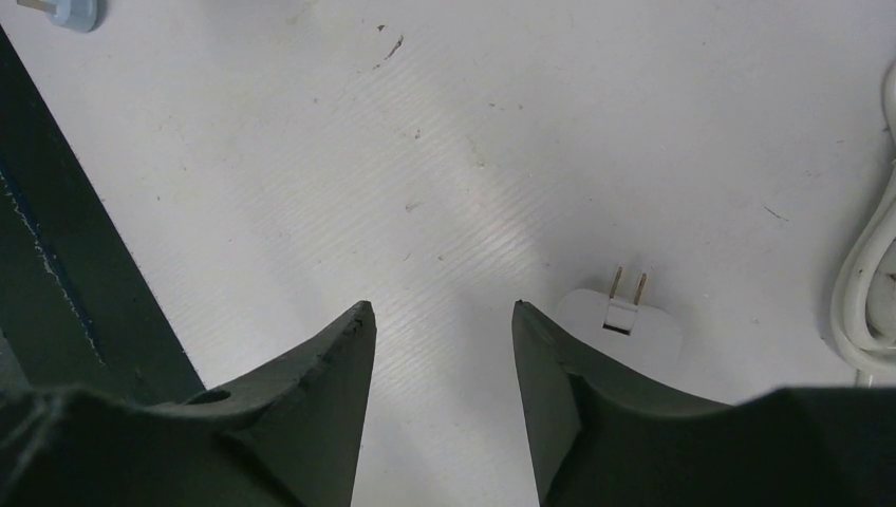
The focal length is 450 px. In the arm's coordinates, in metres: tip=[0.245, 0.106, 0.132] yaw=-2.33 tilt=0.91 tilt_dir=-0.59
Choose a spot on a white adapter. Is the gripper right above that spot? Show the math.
White adapter: at (623, 327)
Spot straight below the gripper: (484, 285)
Error right in the image ≈ 0.076 m
Error up in the image ≈ -0.022 m
Image right, in the arm's axes = (cos(yaw), sin(yaw)) = (cos(-2.33), sin(-2.33)) = (-0.688, -0.725)
Image up, in the arm's axes = (-sin(yaw), cos(yaw)) = (0.725, -0.688)
Move = error right × image right + error up × image up = 0.076 × (-0.688, -0.725) + (-0.022) × (0.725, -0.688) = (-0.068, -0.040) m
Goal = tip + move = (0.245, 0.106) + (-0.068, -0.040) = (0.177, 0.066) m
Length of the move = √((-0.068)² + (-0.040)²) = 0.079 m
Lined up (within 0.02 m)? 0.079 ≥ 0.02, so no
